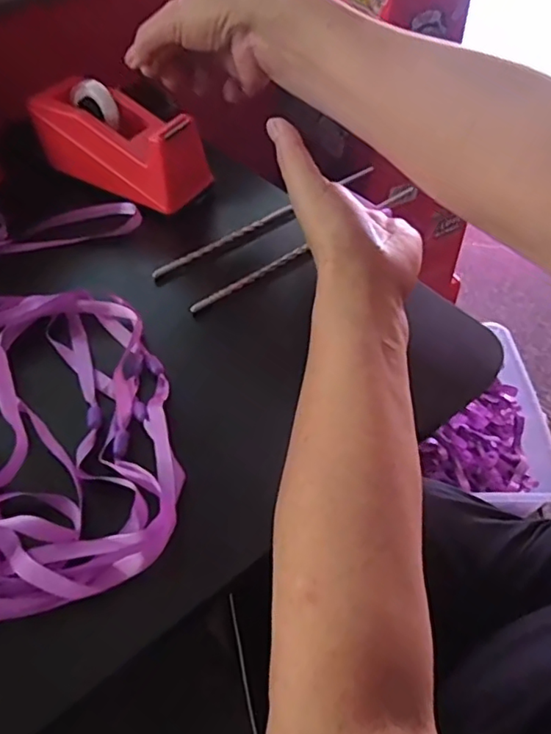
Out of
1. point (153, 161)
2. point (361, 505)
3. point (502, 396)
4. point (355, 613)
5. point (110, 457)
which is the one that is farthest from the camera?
point (502, 396)

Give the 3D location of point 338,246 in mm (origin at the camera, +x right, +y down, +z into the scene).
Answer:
(35, -67, 326)

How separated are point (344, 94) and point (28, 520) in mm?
299

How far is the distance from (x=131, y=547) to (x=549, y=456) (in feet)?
2.01

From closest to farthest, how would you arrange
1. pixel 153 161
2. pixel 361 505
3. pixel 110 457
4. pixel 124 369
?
1. pixel 361 505
2. pixel 110 457
3. pixel 124 369
4. pixel 153 161

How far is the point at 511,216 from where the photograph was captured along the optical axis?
0.32 m

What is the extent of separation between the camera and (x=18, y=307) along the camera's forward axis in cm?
40.9

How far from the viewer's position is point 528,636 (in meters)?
0.41

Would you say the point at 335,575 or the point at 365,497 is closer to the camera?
the point at 335,575

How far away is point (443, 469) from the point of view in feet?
2.43

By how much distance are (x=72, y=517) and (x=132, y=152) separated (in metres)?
0.30

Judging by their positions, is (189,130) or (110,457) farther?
(189,130)

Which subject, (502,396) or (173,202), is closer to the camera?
(173,202)

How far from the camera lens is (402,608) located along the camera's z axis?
0.24 metres

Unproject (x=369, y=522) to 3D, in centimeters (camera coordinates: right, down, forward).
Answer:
(4.0, 6.7, 25.1)

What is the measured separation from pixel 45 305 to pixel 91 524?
150 millimetres

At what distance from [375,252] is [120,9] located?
14.44 inches

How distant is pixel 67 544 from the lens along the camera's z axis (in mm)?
291

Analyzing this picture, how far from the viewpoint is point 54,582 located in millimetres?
276

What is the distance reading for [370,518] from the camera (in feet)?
0.83

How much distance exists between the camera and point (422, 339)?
398mm

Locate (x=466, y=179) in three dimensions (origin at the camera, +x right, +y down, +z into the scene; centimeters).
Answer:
(10.9, -10.7, 33.1)

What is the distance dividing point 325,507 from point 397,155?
0.731ft
